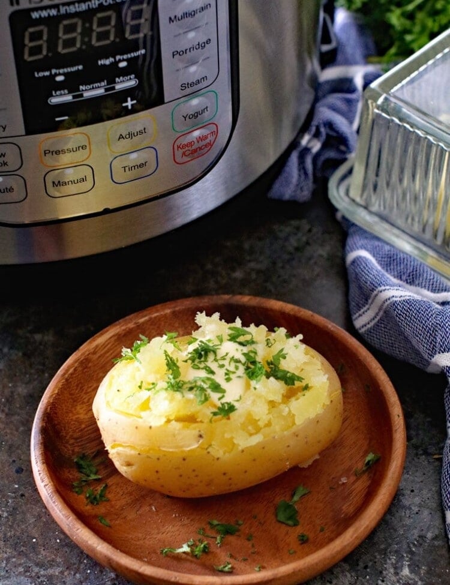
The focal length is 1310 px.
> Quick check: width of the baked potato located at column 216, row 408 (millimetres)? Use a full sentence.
Edge to edge, the baked potato located at column 216, row 408 spans 84 millimetres.
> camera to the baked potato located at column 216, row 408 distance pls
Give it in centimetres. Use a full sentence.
Relative to the camera, the baked potato located at column 216, row 408 sits at a depth of 59 centimetres.
